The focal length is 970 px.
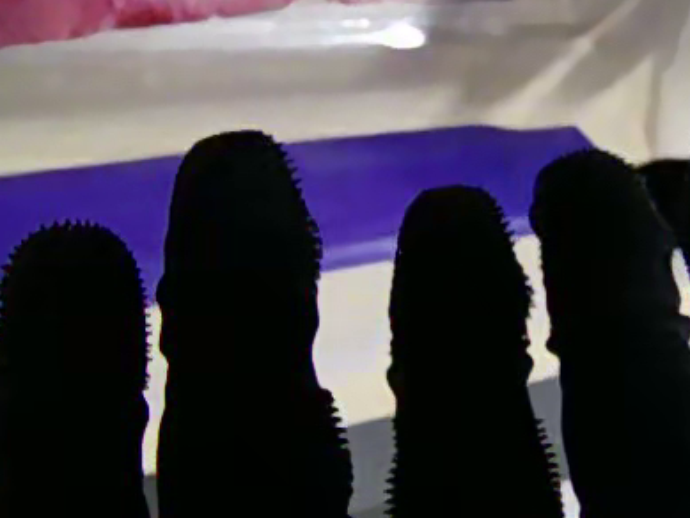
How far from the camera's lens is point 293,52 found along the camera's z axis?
0.667ft

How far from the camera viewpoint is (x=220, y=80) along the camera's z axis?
0.205 m

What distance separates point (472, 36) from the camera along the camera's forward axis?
216 millimetres

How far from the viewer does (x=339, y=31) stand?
20.1 cm

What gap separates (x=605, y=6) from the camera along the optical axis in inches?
8.71

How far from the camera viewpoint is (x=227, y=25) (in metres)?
0.190

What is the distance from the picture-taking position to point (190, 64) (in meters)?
0.198

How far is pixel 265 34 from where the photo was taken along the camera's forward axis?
0.196 metres

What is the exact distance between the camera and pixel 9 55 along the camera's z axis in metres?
0.182
